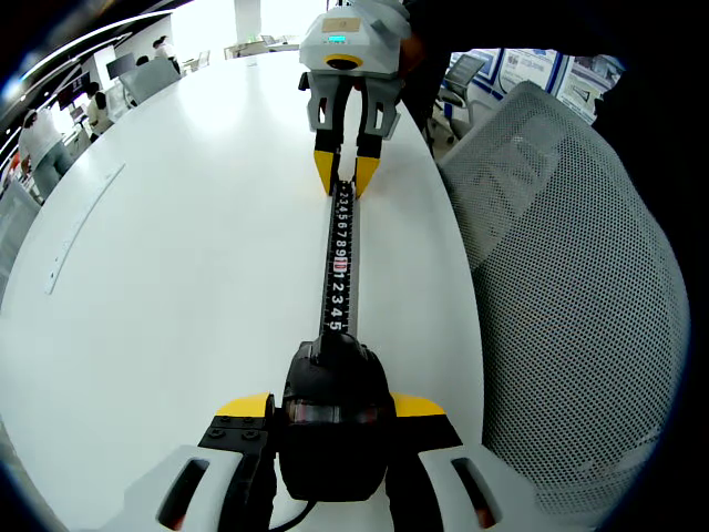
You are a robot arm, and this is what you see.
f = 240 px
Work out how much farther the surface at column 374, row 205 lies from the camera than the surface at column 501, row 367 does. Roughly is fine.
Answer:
2 inches farther.
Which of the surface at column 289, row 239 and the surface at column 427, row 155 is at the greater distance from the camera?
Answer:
The surface at column 427, row 155, I'd say.
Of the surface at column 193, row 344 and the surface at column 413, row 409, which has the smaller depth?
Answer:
Pretty sure it's the surface at column 413, row 409.
